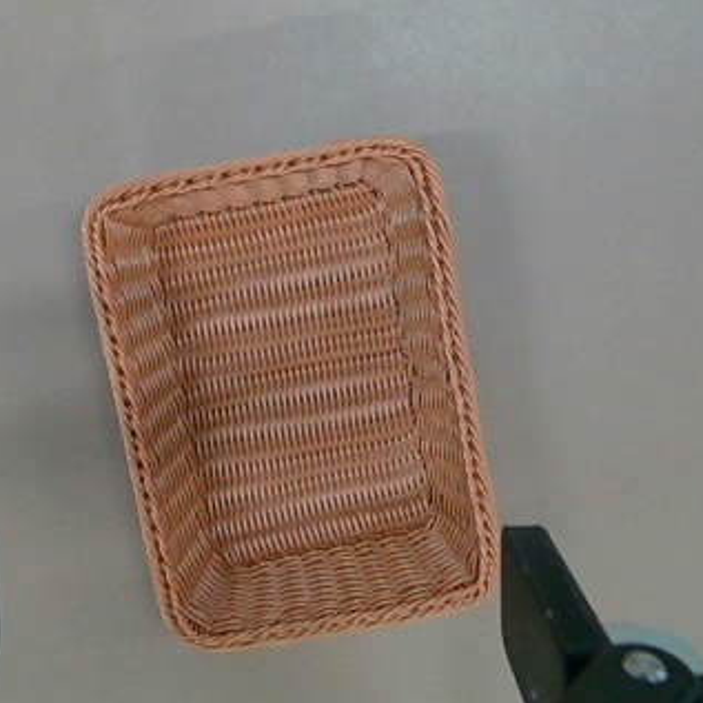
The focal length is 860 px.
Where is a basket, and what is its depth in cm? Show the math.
Location: (273, 293)
Edge pixels: (252, 161), (338, 630)
Apparent span = √((338 − 252)² + (630 − 161)²) = 477 px
Actual span ≈ 33.1 cm
Depth = focal length × actual span ÷ apparent span = 860 × 33.1 ÷ 477 = 59.7 cm
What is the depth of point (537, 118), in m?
0.615
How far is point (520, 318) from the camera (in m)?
0.631
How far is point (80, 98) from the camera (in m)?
0.623
